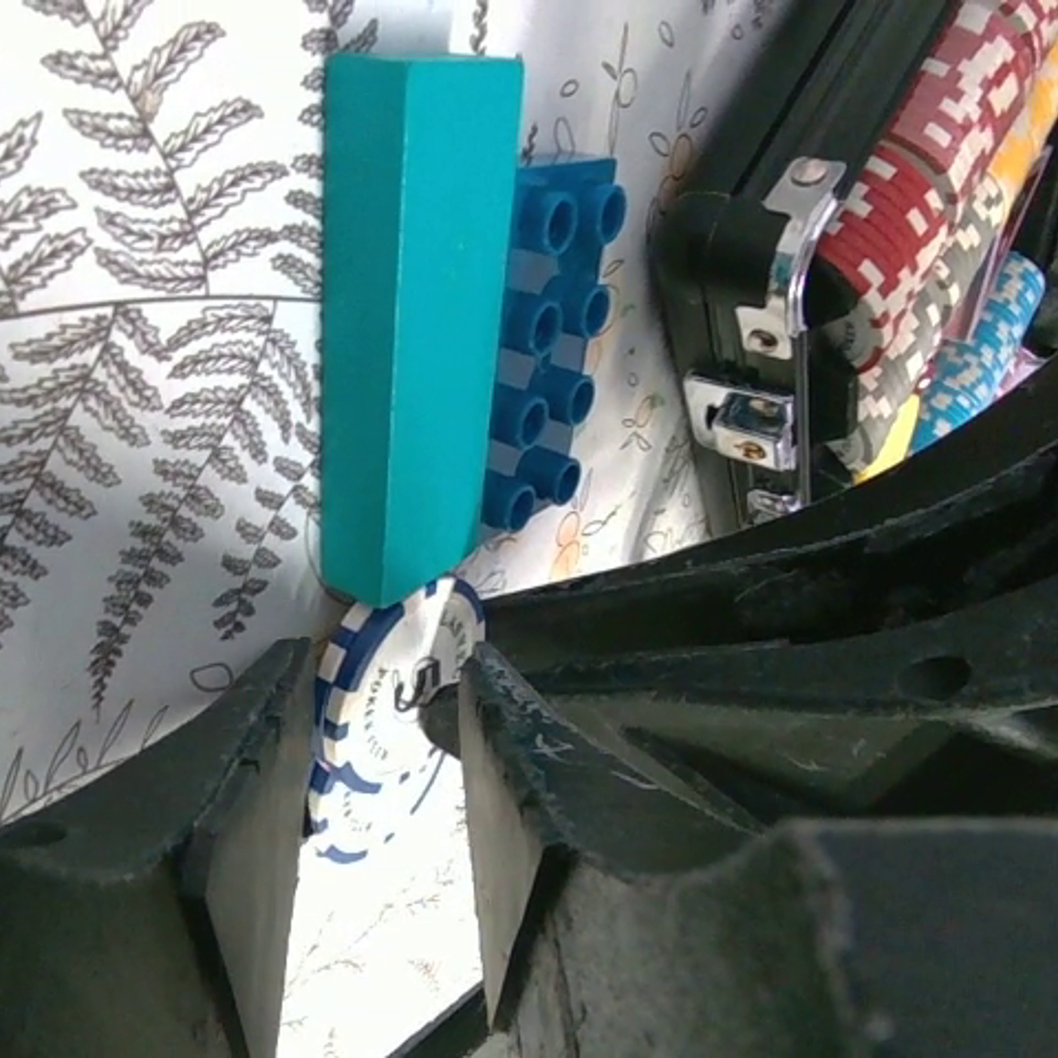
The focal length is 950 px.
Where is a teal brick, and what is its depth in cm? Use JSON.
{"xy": [417, 111], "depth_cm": 11.1}
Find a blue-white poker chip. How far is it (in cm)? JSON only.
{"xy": [404, 644], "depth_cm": 15.5}
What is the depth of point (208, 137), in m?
0.105
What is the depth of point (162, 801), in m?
0.083
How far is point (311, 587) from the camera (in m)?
0.150
